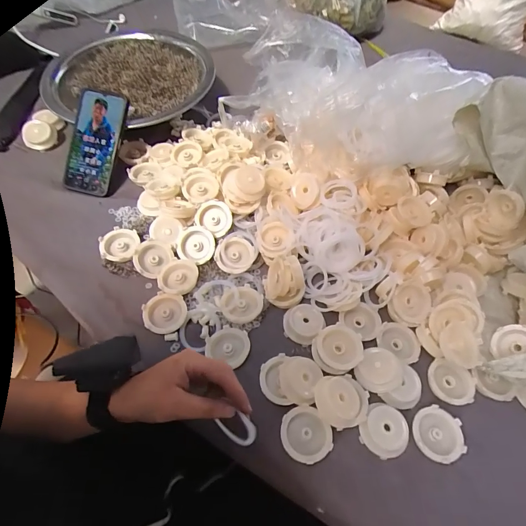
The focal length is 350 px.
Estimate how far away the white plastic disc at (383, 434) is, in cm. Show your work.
Edges: (383, 403), (383, 459)
True span ≈ 6.1 cm
Apparent span = 459 - 403 = 56 px
Depth = focal length · true span / apparent span = 350 · 6.1 / 56 = 38.1 cm
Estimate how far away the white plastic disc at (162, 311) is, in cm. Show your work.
Edges: (142, 313), (187, 313)
True span ≈ 5.8 cm
Apparent span = 187 - 142 = 45 px
Depth = focal length · true span / apparent span = 350 · 5.8 / 45 = 45.1 cm
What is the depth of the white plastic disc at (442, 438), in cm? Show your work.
Edges: (437, 405), (437, 462)
True span ≈ 6.3 cm
Apparent span = 462 - 405 = 57 px
Depth = focal length · true span / apparent span = 350 · 6.3 / 57 = 38.7 cm
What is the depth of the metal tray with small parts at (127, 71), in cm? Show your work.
Edges: (40, 80), (214, 80)
True span ≈ 32.4 cm
Apparent span = 214 - 40 = 174 px
Depth = focal length · true span / apparent span = 350 · 32.4 / 174 = 65.2 cm
